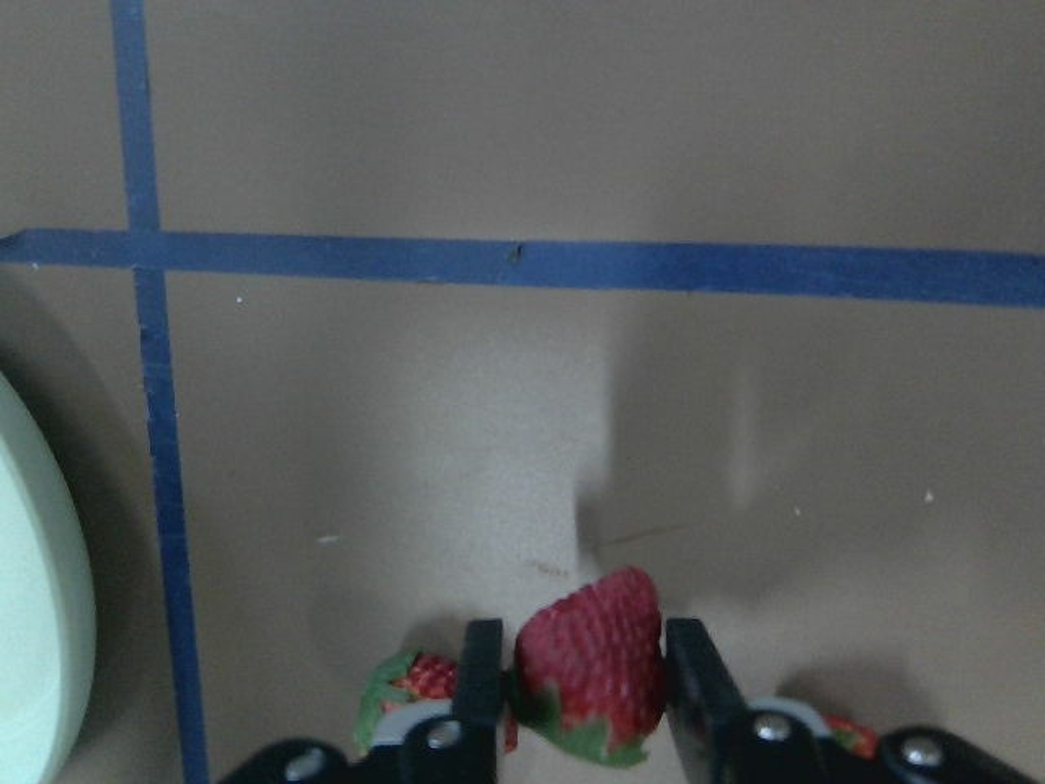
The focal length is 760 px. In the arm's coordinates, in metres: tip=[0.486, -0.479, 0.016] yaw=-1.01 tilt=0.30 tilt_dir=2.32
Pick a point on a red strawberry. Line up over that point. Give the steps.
Red strawberry: pixel (590, 665)
Where the gripper would land: (582, 667)
Offset right in the image ~ 0.006 m
Offset up in the image ~ 0.012 m
Image right, in the arm's axes = (cos(yaw), sin(yaw)) = (cos(-1.01), sin(-1.01)) = (0.532, -0.847)
Image up, in the arm's axes = (-sin(yaw), cos(yaw)) = (0.847, 0.532)
Move = offset right * image right + offset up * image up = 0.006 * (0.532, -0.847) + 0.012 * (0.847, 0.532) = (0.013, 0.001) m
New position = tip + move = (0.486, -0.479) + (0.013, 0.001) = (0.499, -0.478) m
Length of the move = sqrt(0.013**2 + 0.001**2) = 0.013 m
Lined up before the move (within 0.02 m)? 0.013 < 0.02, so yes
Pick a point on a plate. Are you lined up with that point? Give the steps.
Plate: pixel (44, 572)
Where the gripper would land: (582, 667)
Offset right in the image ~ -0.136 m
Offset up in the image ~ 0.011 m
Image right, in the arm's axes = (cos(yaw), sin(yaw)) = (cos(-1.01), sin(-1.01)) = (0.532, -0.847)
Image up, in the arm's axes = (-sin(yaw), cos(yaw)) = (0.847, 0.532)
Move = offset right * image right + offset up * image up = -0.136 * (0.532, -0.847) + 0.011 * (0.847, 0.532) = (-0.063, 0.121) m
New position = tip + move = (0.486, -0.479) + (-0.063, 0.121) = (0.423, -0.358) m
Length of the move = sqrt((-0.063)**2 + 0.121**2) = 0.136 m
Lined up (within 0.02 m)? 0.136 >= 0.02, so no
